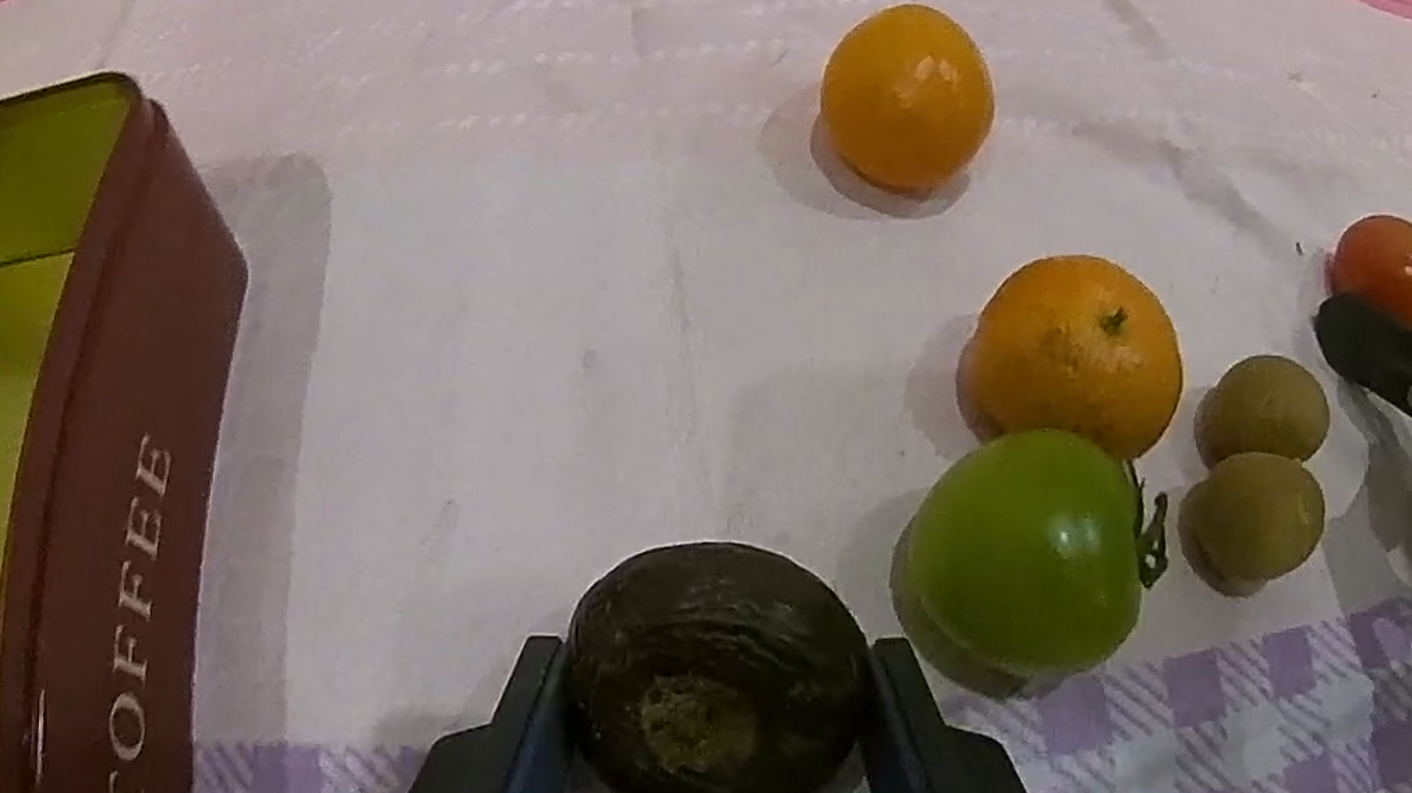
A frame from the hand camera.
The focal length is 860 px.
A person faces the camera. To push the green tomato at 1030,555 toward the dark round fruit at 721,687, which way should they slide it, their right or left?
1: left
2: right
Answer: 2: right
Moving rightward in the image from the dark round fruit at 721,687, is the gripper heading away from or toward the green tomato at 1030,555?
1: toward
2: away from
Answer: 1: toward
